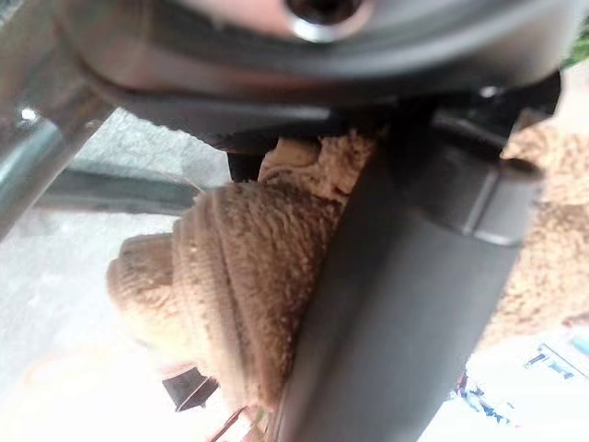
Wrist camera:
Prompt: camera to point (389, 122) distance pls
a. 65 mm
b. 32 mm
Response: a

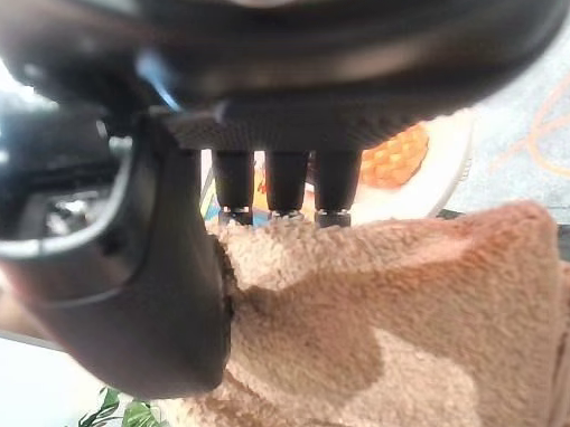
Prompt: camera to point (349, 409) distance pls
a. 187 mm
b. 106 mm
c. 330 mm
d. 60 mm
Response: b

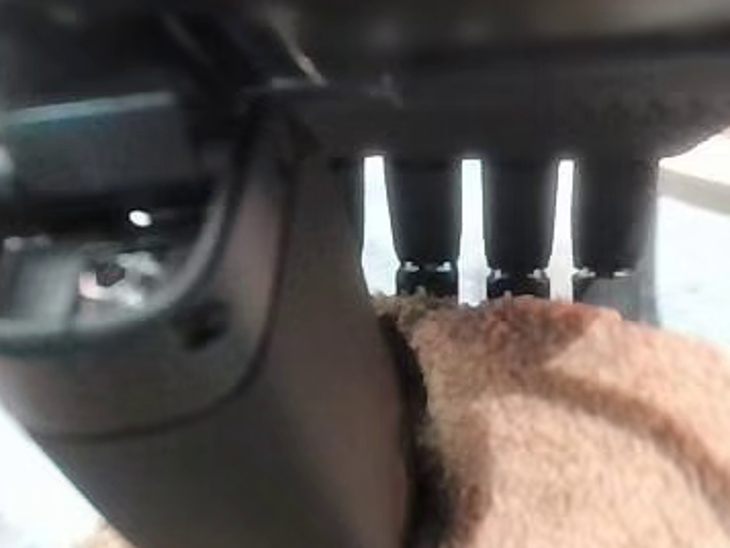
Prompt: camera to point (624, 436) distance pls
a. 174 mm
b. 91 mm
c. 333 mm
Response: b

